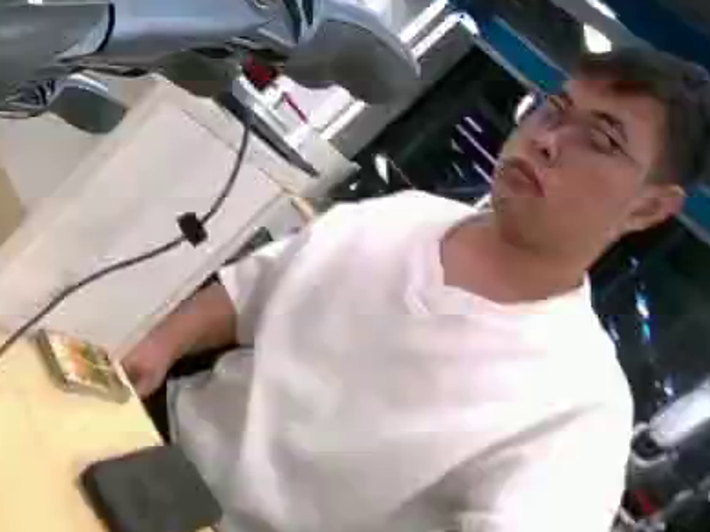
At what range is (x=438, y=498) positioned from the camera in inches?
29.38

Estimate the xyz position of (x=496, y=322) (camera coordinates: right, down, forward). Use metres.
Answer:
(0.125, 0.052, 0.753)

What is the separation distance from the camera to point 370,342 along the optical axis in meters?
0.773

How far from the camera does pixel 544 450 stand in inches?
28.52

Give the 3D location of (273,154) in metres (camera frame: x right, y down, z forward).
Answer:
(-0.067, -0.090, 0.630)

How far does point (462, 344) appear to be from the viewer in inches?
29.52

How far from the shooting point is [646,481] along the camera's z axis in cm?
189.8

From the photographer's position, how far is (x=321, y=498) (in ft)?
2.511

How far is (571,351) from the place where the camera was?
0.754 m

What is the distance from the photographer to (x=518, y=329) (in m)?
0.751

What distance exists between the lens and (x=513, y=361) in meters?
0.745

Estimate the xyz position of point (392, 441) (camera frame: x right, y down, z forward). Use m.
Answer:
(0.031, 0.163, 0.747)
